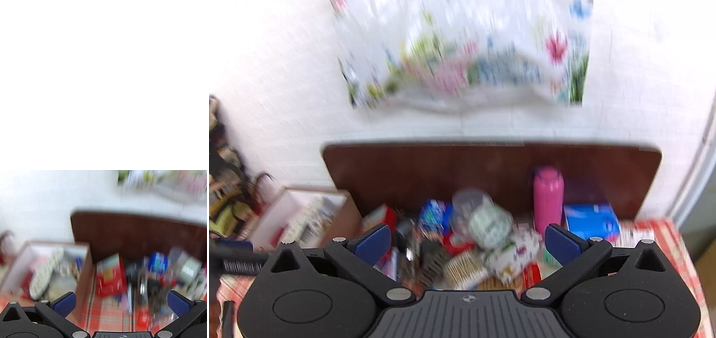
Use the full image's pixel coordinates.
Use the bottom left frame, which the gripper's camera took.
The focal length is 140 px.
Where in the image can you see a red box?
[110,279]

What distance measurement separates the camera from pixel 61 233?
0.558m

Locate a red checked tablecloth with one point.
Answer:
(109, 316)

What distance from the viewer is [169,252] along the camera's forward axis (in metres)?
0.514

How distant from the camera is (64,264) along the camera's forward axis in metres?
0.506

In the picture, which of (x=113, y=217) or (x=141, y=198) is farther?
(x=113, y=217)

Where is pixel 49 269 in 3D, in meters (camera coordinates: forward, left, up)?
(0.510, 0.203, -0.056)

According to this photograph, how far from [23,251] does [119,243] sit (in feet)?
1.336

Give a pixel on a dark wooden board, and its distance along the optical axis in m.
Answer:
(136, 235), 0.492 m

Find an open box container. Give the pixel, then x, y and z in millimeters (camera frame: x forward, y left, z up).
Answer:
[50,270], at (507, 195, -57)

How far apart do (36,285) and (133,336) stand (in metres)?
0.489

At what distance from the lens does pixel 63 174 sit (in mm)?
391

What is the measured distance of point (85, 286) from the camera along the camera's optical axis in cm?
50.8

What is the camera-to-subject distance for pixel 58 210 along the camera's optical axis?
48.6 cm

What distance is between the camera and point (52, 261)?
535 millimetres

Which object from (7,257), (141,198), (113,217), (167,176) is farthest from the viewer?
(7,257)

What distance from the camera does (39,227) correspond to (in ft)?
1.806

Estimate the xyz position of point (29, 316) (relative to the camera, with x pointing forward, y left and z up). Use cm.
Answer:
(8.6, 5.4, -4.3)

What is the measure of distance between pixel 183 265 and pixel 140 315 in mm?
224

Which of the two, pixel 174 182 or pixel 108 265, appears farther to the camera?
pixel 108 265

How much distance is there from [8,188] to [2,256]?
0.347 m
